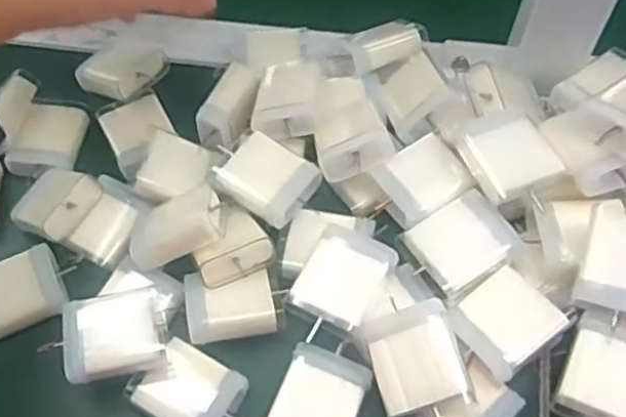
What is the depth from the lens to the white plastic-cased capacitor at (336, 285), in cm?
37.9
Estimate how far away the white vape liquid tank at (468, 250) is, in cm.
38.7
